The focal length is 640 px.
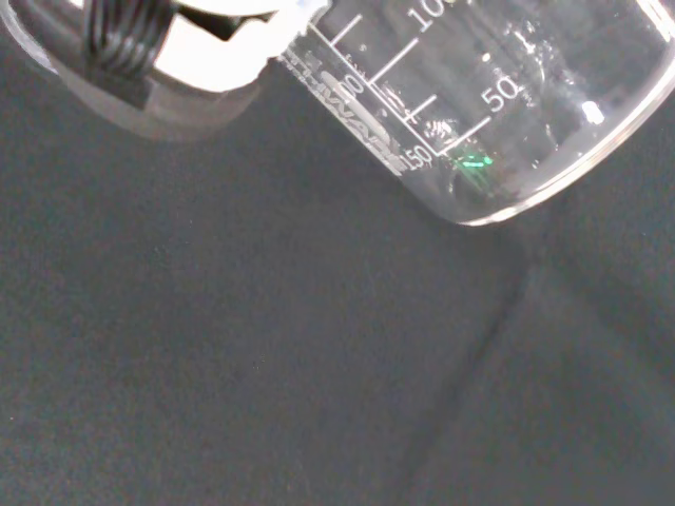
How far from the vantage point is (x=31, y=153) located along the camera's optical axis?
8.71 inches

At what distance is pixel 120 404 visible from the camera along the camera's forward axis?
23.4cm

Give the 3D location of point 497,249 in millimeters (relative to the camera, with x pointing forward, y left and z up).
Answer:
(327, -79, 2)

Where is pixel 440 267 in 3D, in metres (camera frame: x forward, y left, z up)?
(0.309, -0.048, -0.006)

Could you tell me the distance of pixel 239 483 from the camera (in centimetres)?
25.6

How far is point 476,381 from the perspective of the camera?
31.8 centimetres

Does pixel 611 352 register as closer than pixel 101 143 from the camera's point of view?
No

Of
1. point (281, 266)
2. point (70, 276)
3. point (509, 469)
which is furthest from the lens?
point (509, 469)

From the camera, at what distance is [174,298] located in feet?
0.803

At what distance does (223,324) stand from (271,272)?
2.9cm

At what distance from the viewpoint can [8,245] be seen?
21.7cm

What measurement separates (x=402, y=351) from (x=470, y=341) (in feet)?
0.135

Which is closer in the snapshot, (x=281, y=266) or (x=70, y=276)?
(x=70, y=276)

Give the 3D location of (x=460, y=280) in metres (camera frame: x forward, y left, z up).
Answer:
(0.314, -0.058, -0.013)

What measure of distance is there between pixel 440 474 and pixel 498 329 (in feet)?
0.251

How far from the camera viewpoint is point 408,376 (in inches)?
11.73

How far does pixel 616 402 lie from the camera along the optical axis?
0.371m

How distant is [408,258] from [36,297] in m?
0.156

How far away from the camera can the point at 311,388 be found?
0.895ft

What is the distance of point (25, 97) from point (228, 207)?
79 millimetres

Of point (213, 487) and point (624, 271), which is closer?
point (213, 487)

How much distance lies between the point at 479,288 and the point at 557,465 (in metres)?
0.109

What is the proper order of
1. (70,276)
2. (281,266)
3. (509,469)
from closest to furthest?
1. (70,276)
2. (281,266)
3. (509,469)
